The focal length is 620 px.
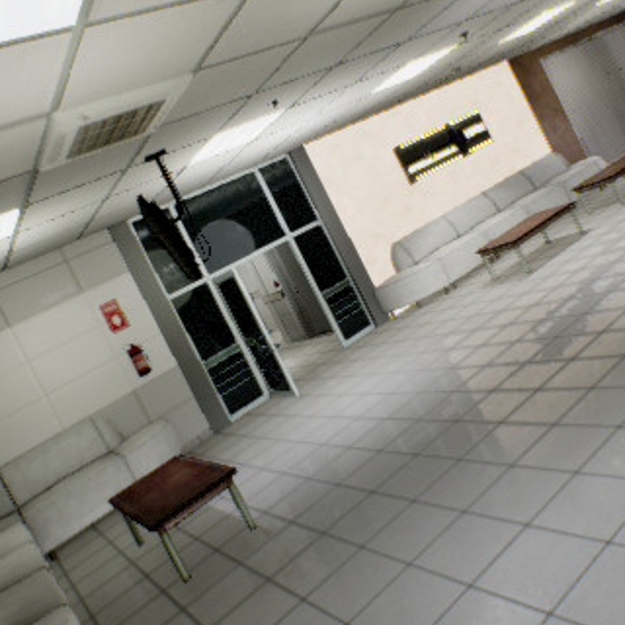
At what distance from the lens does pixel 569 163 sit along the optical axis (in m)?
13.7

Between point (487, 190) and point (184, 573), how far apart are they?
9462 millimetres

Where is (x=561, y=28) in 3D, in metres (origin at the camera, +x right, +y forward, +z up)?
(5.00, 12.30, 5.77)

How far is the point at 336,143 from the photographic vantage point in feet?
35.1

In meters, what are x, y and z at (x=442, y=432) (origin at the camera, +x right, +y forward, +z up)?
(1.06, 5.31, -0.96)

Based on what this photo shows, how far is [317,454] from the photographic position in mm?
6253

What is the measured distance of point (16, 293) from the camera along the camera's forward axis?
7975mm

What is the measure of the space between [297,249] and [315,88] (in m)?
3.90

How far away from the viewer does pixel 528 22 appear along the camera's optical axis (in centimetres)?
933

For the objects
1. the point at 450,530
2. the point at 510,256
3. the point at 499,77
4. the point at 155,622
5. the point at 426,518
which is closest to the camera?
the point at 450,530

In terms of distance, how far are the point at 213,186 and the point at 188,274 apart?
11.6 feet

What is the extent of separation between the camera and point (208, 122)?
5575mm

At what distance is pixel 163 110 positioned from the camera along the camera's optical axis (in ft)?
14.3

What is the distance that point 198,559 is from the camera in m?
5.28

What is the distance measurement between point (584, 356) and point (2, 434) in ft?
21.8

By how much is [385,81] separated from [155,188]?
11.2 ft

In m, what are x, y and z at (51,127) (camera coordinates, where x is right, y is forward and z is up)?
(-1.62, 3.73, 1.16)

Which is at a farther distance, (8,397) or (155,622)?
(8,397)

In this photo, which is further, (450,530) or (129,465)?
(129,465)

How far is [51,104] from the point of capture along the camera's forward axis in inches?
136

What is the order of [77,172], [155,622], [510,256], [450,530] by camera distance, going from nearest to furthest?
[450,530] → [155,622] → [77,172] → [510,256]

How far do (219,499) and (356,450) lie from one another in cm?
155

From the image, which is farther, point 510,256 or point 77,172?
point 510,256
